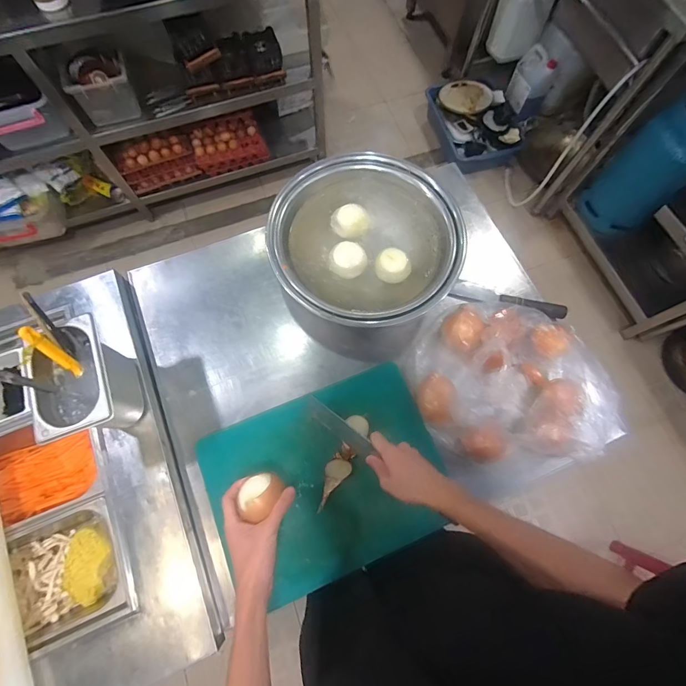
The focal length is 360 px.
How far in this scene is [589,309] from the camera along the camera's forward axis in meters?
1.64

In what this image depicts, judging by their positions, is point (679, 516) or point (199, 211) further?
point (199, 211)

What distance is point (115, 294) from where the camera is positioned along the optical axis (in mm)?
720

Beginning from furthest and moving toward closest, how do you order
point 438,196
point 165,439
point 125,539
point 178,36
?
1. point 178,36
2. point 438,196
3. point 165,439
4. point 125,539

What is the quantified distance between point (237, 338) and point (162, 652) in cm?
51.0

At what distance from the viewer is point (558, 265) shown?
172.0 cm

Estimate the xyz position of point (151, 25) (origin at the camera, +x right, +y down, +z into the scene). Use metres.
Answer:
(-0.611, -1.011, 1.144)

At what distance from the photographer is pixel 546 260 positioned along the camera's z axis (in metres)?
1.75

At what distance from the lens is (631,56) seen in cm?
114.6

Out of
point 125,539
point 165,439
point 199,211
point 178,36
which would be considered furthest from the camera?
point 199,211

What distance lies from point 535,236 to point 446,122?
0.72 metres

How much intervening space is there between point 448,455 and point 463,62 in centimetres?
206.9

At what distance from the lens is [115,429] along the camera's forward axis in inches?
24.76

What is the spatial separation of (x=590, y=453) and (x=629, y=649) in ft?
0.85

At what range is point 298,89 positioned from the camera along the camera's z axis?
1396 mm

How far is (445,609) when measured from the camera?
54.2cm

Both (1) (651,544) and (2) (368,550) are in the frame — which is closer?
(2) (368,550)

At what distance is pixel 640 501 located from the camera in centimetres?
135.8

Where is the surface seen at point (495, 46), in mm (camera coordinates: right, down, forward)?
(735, -1426, 1725)

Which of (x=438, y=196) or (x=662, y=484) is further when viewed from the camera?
(x=662, y=484)

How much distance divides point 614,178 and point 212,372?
5.425ft

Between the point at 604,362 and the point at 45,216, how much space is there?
2.38 meters

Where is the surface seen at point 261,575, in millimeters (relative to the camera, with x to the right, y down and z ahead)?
(-103, 293, 452)
